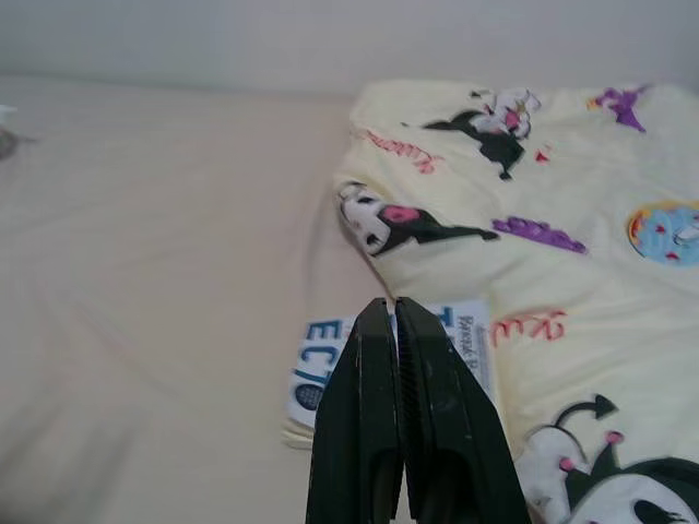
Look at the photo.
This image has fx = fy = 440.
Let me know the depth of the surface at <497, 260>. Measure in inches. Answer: That's 17.5 inches.
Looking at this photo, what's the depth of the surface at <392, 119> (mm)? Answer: Depth: 748 millimetres.
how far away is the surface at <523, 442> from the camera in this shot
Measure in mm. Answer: Somewhere near 357 millimetres.
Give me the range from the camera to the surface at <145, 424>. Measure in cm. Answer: 42.2 centimetres.
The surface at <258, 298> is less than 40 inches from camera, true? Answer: yes
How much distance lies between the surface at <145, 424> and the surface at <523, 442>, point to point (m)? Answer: Just about 0.342 metres.
